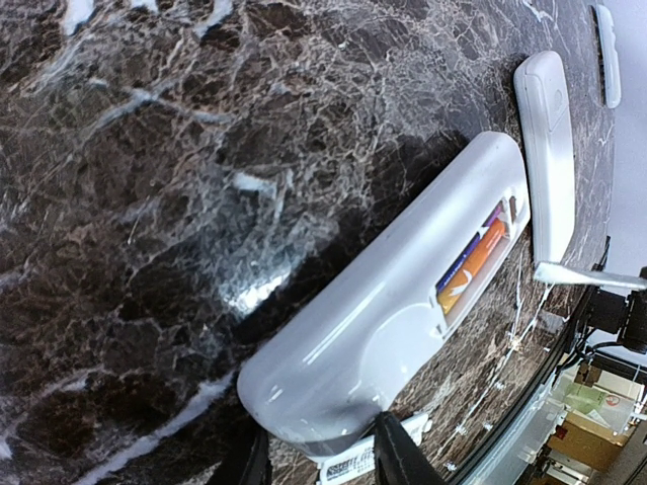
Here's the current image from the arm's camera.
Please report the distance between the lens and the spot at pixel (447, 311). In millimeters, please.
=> ~106 millimeters
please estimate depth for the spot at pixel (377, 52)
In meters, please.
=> ~0.091 meters
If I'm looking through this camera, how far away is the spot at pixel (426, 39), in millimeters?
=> ~102 millimeters
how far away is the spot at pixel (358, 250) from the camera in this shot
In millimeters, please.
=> ~103 millimeters
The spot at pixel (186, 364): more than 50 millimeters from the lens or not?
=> yes
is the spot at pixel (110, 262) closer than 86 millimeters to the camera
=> yes
